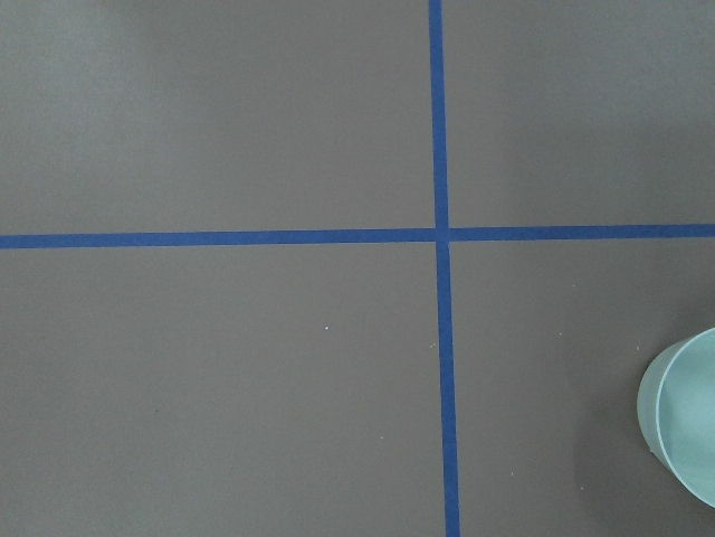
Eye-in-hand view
Prompt: How far away does point <339, 71> sit from the point where this was shot? Reply in plain English.
Response: 40 cm from the camera.

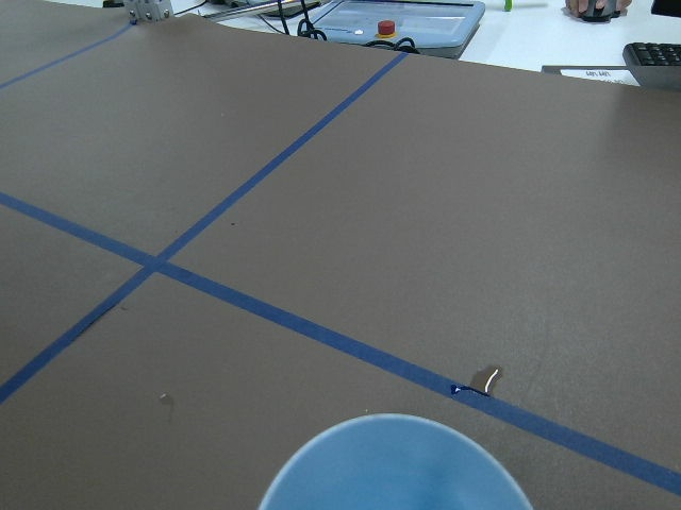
Prompt: How far away does point <230, 107> sit from the point where this was shot? Reply in plain English.
Response: 50 cm from the camera.

